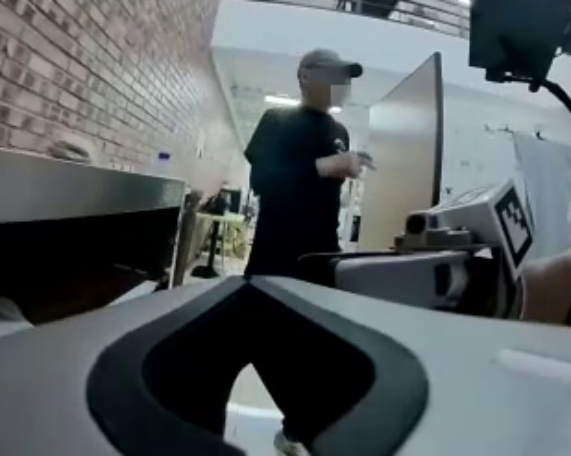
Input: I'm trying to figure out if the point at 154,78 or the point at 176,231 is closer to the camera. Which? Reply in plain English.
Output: Of the point at 154,78 and the point at 176,231, the lower depth value goes to the point at 176,231.
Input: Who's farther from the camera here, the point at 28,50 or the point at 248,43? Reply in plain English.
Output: Between the point at 28,50 and the point at 248,43, the greater distance from the camera belongs to the point at 248,43.
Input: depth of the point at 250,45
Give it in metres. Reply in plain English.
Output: The camera sees the point at 250,45 at a depth of 2.25 m.
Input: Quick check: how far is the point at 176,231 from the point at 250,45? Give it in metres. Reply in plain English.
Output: From the point at 176,231 to the point at 250,45 it is 2.26 m.
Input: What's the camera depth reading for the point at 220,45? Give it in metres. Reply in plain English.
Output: The distance between the camera and the point at 220,45 comes out to 2.22 m.
